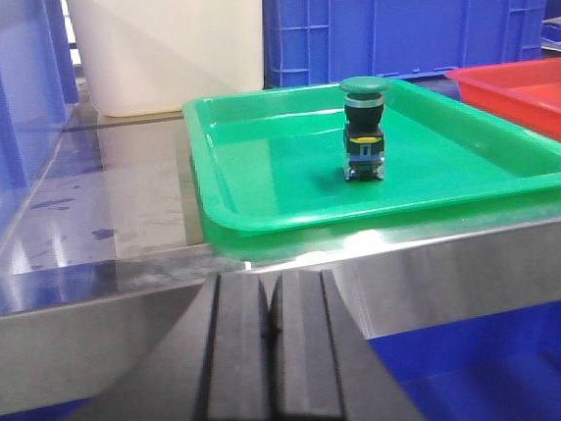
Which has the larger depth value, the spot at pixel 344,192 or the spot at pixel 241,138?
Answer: The spot at pixel 241,138.
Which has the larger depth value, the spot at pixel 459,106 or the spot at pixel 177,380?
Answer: The spot at pixel 459,106.
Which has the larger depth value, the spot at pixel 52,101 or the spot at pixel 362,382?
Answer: The spot at pixel 52,101.
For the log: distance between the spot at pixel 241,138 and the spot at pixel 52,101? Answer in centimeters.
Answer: 21.0 centimeters.
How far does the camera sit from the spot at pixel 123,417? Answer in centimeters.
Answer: 6.8 centimeters.
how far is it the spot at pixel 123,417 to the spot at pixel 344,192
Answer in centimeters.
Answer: 31.4 centimeters.
